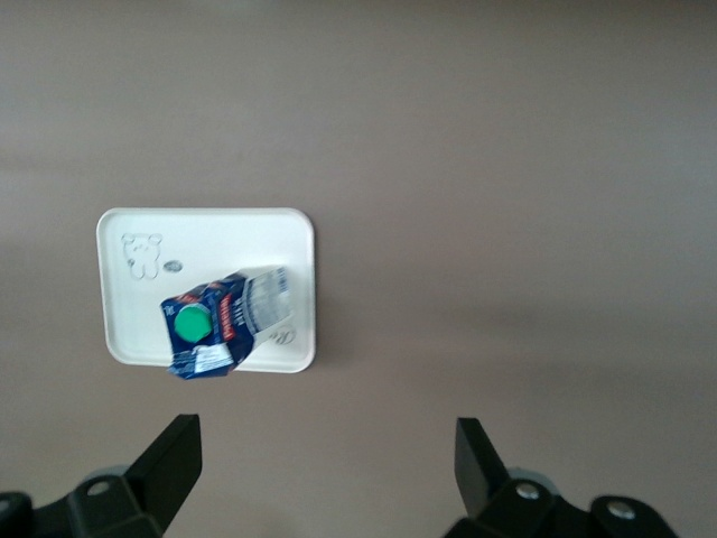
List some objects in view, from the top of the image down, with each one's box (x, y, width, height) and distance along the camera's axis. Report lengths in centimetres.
1. white rectangular tray: [96, 208, 219, 165], 60.7 cm
2. blue drink carton: [161, 267, 130, 112], 39.8 cm

